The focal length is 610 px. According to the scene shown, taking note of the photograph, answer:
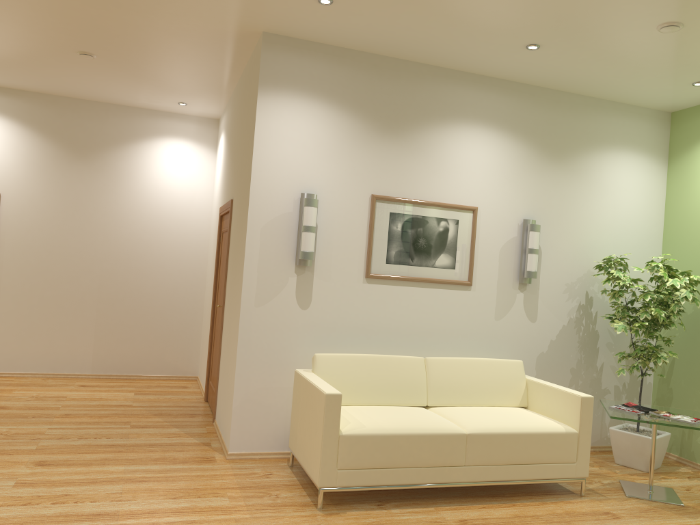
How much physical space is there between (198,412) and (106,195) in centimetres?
304

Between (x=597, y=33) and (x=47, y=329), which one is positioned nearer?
(x=597, y=33)

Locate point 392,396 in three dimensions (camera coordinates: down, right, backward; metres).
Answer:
(1.03, 0.32, -4.67)

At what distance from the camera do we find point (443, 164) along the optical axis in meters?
5.26

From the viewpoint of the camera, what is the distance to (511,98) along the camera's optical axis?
17.9 feet

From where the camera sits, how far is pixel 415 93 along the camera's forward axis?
5171mm

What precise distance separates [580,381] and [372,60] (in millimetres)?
3507

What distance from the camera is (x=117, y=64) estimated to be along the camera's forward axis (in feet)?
19.3

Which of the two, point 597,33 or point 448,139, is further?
point 448,139

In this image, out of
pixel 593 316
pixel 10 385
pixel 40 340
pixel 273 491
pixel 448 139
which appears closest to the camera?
pixel 273 491

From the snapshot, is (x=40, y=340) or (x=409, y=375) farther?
(x=40, y=340)

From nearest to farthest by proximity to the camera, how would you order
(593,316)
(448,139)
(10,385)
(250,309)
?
(250,309), (448,139), (593,316), (10,385)

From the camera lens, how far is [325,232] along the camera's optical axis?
493 centimetres

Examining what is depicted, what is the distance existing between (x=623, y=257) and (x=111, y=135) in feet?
19.5

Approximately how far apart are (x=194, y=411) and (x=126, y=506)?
245cm

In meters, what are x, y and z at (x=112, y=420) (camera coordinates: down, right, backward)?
(1.44, -2.17, -5.53)

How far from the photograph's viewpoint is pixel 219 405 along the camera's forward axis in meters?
5.51

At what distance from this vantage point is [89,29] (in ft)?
16.4

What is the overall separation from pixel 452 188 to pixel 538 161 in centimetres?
92

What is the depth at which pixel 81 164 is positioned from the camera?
24.0ft

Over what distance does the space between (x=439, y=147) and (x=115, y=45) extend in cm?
299

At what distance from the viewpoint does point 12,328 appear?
7082 millimetres

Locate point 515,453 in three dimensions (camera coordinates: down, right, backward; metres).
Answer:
(1.35, 1.17, -4.28)
